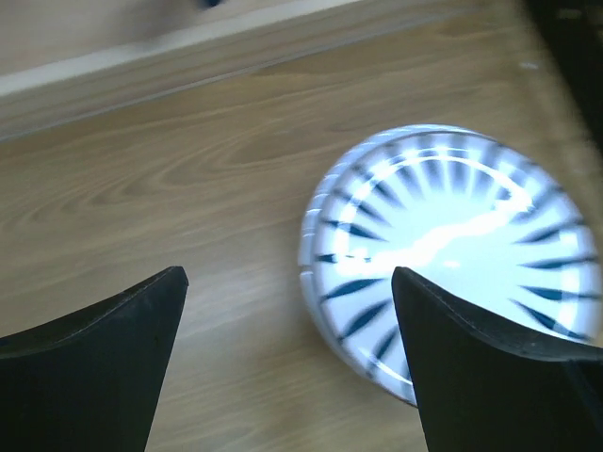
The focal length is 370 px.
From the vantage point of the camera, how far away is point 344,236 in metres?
0.27

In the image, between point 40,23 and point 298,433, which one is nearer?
point 298,433

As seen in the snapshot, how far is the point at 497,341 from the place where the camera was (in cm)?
7.7

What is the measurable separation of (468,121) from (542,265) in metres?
0.15

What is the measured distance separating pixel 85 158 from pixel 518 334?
13.64 inches

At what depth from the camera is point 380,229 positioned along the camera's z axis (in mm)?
272

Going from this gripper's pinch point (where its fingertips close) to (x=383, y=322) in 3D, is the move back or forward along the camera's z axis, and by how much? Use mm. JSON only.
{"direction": "forward", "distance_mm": 107}

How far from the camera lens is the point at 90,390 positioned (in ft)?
0.28

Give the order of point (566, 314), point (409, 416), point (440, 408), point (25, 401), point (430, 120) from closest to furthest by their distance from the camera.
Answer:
point (25, 401) → point (440, 408) → point (566, 314) → point (409, 416) → point (430, 120)

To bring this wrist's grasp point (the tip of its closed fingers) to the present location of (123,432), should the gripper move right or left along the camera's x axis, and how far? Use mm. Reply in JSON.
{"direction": "left", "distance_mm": 43}

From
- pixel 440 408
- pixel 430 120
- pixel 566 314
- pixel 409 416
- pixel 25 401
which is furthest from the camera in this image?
pixel 430 120

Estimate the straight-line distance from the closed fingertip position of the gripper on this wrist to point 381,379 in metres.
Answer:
0.13

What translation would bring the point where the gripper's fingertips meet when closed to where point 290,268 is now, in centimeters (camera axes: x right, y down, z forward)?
(-0.5, 1.3, 15.5)

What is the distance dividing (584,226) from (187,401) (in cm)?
36.6

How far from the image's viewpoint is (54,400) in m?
0.07

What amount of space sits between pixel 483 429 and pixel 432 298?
0.127 ft

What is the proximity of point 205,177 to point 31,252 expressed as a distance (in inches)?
6.06

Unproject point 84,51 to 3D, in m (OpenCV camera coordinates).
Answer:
(-0.202, -0.165, 0.336)

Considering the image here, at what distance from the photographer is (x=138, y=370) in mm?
109

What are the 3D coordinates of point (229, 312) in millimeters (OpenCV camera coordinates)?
(-60, 65, 295)

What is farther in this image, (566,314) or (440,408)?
(566,314)

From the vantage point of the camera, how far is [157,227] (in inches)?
12.10

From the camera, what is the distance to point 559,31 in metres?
0.32

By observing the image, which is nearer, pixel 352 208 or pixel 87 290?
pixel 352 208

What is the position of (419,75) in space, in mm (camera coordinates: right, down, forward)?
(110, -147, 349)

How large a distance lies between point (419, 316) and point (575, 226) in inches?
8.89

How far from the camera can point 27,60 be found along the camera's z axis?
33.2cm
